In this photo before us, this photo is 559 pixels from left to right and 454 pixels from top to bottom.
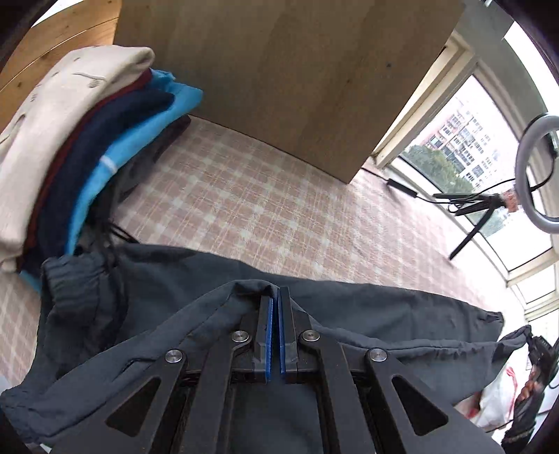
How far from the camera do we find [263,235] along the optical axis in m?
0.260

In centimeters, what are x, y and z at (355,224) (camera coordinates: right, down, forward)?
(12.4, -1.9, 31.7)

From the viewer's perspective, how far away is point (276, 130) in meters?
0.298

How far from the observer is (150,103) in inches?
6.99

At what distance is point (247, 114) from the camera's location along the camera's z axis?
28.3 centimetres

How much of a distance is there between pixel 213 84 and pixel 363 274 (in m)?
0.351

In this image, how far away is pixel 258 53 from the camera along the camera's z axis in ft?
0.659

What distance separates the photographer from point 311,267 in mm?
262

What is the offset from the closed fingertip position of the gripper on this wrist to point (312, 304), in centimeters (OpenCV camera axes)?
(3.8, 3.4, 8.1)

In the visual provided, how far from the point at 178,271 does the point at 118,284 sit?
0.063m

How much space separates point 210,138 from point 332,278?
27.4 centimetres

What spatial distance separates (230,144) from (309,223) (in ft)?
0.562

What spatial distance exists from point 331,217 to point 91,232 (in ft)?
1.016

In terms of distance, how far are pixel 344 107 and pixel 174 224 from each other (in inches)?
10.41

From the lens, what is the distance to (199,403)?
4.4cm

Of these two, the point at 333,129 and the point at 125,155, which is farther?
the point at 333,129

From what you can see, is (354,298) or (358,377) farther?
(354,298)

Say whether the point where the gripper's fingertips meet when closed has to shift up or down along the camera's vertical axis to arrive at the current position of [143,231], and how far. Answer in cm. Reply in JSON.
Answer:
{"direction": "up", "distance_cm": 4.2}

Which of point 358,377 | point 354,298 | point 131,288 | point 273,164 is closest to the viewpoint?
point 358,377

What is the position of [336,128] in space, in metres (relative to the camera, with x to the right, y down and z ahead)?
(0.087, -0.155, 0.269)

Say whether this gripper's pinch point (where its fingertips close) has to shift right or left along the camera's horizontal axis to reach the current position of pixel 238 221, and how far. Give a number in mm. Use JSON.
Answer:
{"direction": "left", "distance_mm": 45}

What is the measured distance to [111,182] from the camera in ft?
0.571

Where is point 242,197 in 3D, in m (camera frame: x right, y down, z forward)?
(-0.044, -0.051, 0.274)

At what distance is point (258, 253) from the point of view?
0.812 feet

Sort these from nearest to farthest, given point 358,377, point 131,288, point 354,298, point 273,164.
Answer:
point 358,377 → point 131,288 → point 354,298 → point 273,164

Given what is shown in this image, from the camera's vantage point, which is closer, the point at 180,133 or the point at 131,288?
the point at 131,288

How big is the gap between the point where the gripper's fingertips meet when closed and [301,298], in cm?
8.9
